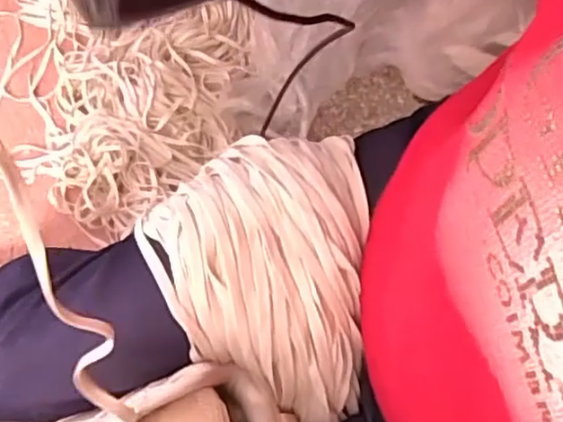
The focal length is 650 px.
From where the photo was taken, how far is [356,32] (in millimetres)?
975

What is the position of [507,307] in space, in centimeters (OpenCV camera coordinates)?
(7.4, 3.2, 23.3)

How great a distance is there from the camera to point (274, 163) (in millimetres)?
437

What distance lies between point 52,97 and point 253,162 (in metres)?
0.607

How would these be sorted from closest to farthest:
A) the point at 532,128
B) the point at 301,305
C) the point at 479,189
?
the point at 532,128 < the point at 479,189 < the point at 301,305

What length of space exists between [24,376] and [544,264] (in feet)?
1.126

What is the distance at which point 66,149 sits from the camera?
88.9cm

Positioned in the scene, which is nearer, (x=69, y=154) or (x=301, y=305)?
(x=301, y=305)

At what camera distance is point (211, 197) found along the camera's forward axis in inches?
17.18

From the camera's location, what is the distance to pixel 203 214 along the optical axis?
42.9cm

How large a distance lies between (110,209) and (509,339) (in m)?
0.704

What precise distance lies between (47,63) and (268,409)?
72.8 cm

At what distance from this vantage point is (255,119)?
0.935 metres

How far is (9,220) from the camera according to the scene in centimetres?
87.1

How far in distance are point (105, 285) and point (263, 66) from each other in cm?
59.0

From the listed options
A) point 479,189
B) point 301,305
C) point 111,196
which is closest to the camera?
point 479,189

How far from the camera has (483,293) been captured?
9.82 inches

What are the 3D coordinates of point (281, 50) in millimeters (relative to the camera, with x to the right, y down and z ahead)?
(-4, -239, 955)

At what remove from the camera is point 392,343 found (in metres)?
0.380

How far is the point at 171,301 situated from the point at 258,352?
0.064 metres

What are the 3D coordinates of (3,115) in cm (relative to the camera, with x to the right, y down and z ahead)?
(-41.9, -14.3, 91.6)

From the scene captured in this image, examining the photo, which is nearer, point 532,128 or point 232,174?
point 532,128

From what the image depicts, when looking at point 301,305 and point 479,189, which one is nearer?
point 479,189
